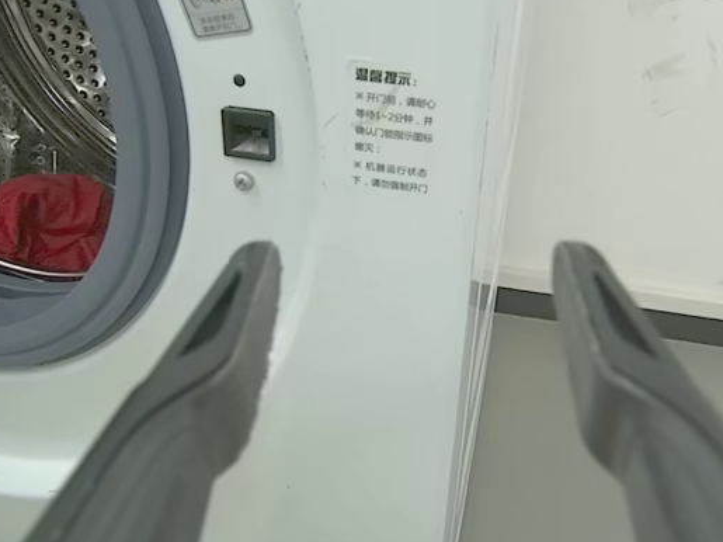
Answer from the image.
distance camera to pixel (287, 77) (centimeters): 27
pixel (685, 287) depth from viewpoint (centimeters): 90
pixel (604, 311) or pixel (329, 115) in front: pixel (604, 311)
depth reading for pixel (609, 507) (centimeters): 72
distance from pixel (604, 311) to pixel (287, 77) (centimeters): 21
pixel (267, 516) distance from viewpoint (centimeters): 39
